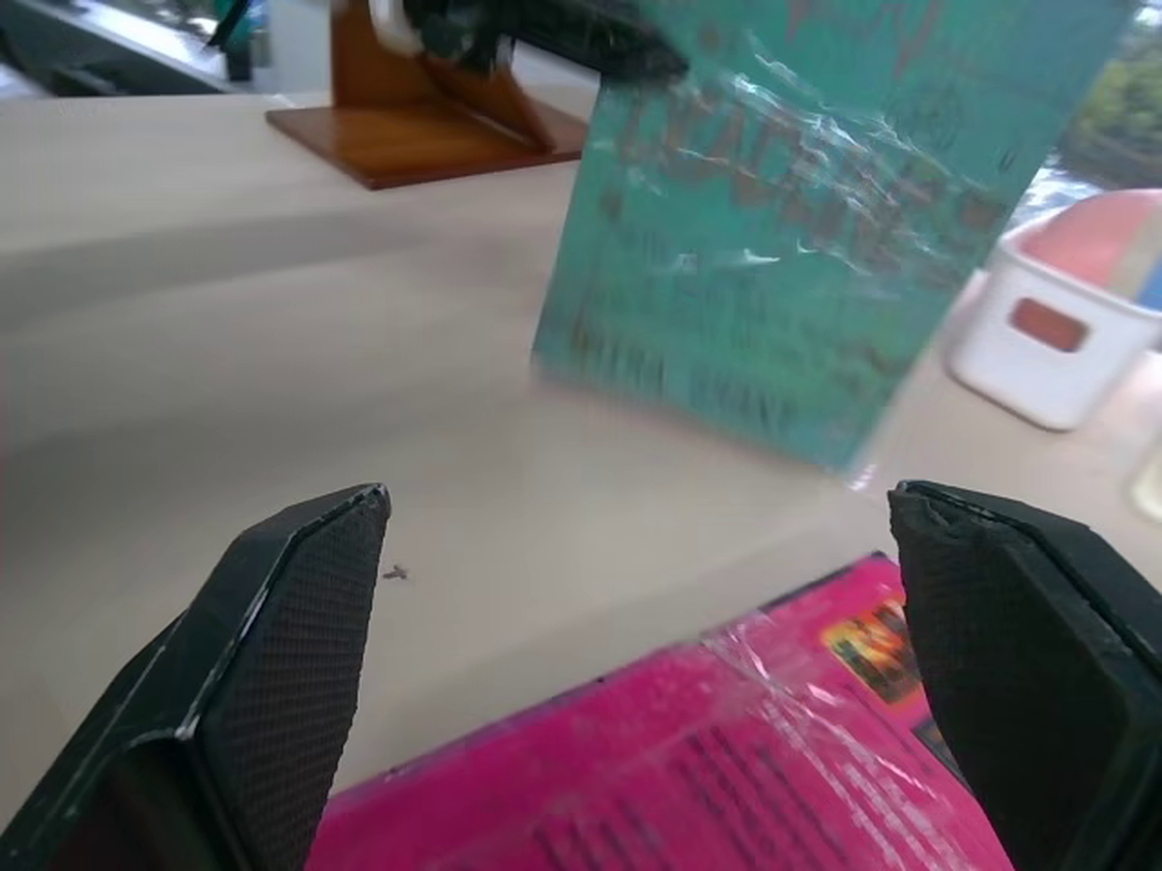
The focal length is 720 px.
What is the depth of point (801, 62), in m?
0.246
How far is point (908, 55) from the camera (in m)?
0.238
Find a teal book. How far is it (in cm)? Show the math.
Location: (817, 238)
Opposite edges: (598, 97), (994, 240)
Apparent span = √((994 − 598)² + (240 − 97)²) = 421 px
Actual span ≈ 15.2 cm
Depth = focal length × actual span ÷ apparent span = 720 × 15.2 ÷ 421 = 26.0 cm
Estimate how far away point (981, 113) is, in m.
0.239
